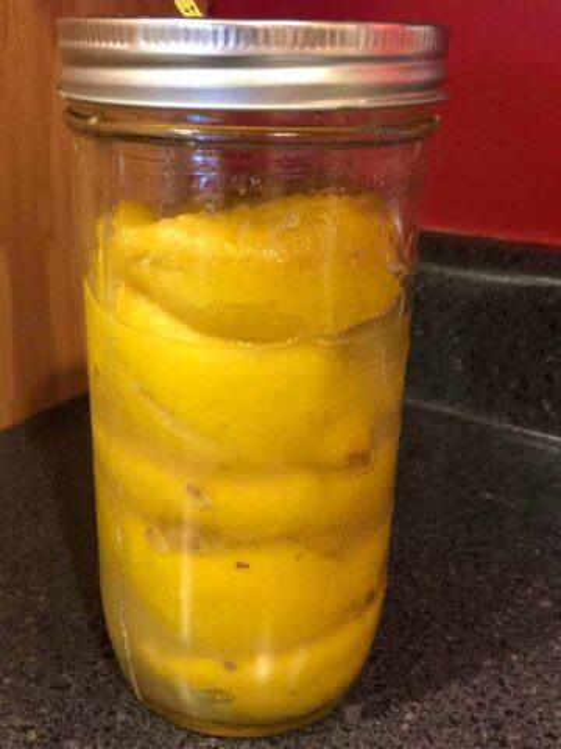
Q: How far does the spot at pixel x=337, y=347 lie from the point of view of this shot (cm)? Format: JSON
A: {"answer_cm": 37.9}
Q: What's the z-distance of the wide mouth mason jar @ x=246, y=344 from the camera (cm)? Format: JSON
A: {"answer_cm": 37.0}
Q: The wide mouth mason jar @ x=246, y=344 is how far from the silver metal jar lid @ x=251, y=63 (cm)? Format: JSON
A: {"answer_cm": 6.8}
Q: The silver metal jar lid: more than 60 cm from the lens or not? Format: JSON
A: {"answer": false}
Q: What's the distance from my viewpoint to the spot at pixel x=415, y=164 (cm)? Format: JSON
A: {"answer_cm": 40.2}
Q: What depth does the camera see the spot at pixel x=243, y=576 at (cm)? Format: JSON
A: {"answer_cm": 39.3}
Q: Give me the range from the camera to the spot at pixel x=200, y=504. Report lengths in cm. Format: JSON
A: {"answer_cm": 38.7}
